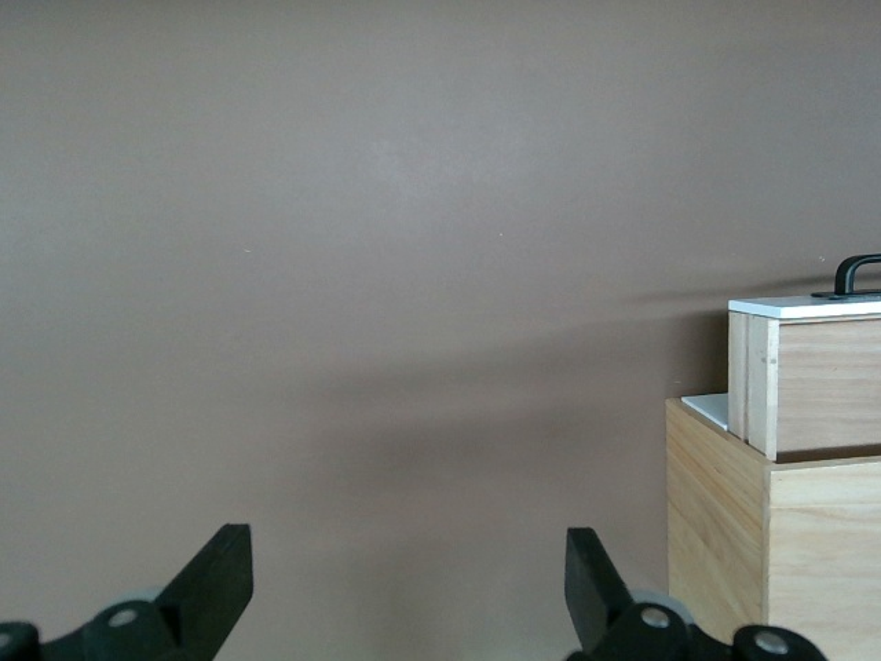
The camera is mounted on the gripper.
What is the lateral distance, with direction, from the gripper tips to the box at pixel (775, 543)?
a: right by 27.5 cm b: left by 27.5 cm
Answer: a
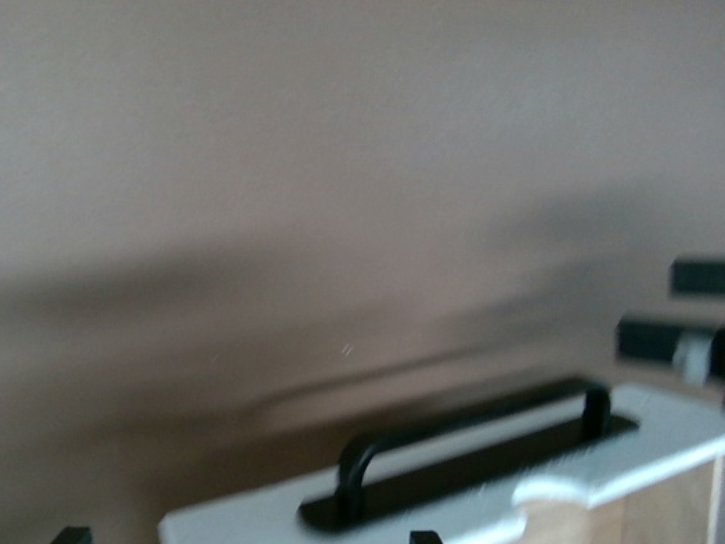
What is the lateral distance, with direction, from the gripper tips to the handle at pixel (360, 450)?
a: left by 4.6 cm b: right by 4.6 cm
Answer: b
